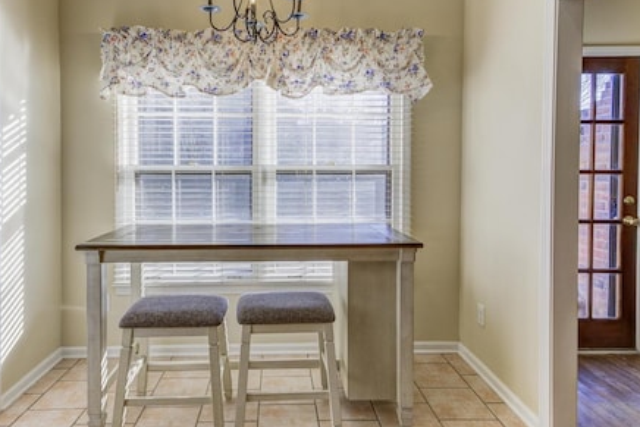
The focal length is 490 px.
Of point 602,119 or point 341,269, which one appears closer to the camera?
point 341,269

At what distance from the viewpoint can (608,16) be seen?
10.9ft

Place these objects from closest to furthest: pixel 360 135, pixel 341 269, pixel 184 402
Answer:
pixel 184 402 < pixel 341 269 < pixel 360 135

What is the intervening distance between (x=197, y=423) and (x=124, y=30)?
229 centimetres

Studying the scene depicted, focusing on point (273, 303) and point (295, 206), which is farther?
point (295, 206)

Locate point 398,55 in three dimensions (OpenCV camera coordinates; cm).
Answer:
(49, -100, 307)

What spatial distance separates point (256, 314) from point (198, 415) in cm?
72

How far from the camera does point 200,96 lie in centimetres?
315

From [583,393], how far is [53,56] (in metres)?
3.71

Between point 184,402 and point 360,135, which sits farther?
point 360,135

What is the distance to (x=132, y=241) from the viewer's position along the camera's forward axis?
226cm

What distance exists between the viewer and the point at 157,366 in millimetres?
2637

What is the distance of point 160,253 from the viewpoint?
2.20 meters

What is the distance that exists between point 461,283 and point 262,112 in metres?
1.76

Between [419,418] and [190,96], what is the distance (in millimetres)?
2304

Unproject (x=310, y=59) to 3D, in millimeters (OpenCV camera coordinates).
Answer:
(-63, -974, 3039)

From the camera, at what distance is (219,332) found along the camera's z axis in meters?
2.49

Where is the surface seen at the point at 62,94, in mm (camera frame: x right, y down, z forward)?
(-1669, -769, 3028)

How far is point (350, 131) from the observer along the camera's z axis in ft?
10.7

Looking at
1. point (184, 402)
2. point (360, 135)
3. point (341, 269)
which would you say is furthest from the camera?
point (360, 135)

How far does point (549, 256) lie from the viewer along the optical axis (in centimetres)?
231

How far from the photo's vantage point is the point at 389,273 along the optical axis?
98.0 inches

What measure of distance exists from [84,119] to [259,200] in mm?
1251
